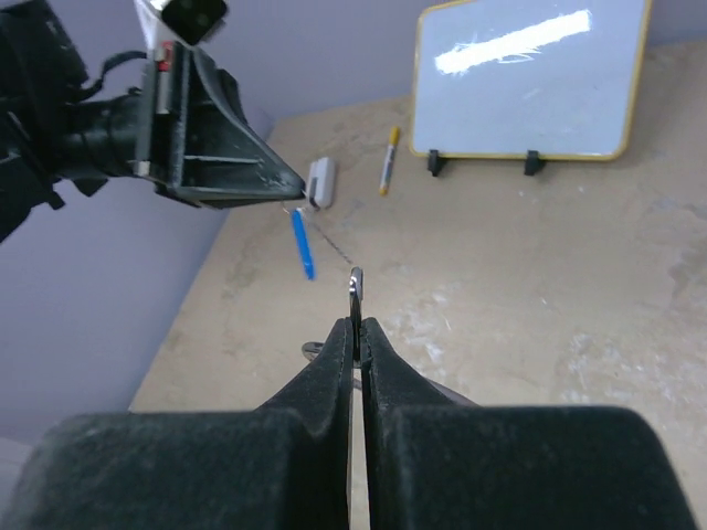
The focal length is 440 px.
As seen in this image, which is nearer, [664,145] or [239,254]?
[664,145]

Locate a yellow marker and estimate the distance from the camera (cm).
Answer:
(388,160), 71.8 cm

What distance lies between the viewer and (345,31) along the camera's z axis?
737 mm

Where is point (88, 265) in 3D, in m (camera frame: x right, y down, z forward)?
(-0.480, -0.010, 0.757)

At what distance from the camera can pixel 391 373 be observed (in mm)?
88

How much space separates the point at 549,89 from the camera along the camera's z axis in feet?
1.720

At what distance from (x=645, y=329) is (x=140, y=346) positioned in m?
0.828

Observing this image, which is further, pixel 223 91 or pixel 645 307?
pixel 645 307

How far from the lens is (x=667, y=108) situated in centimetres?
50.5

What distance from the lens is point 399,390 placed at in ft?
0.257

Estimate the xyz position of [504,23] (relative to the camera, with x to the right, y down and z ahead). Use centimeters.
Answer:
(18.3, -31.6, 54.8)

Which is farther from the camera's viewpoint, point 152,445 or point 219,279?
point 219,279

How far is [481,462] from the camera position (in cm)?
3.1

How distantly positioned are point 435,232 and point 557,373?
0.819ft

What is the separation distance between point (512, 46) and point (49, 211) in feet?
2.442

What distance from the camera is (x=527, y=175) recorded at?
0.547m

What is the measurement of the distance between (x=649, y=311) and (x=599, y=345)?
0.057m

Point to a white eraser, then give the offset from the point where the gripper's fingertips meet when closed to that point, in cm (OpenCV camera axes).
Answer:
[322, 182], offset (-6.7, -16.9, 60.7)

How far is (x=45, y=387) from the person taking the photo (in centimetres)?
72.3
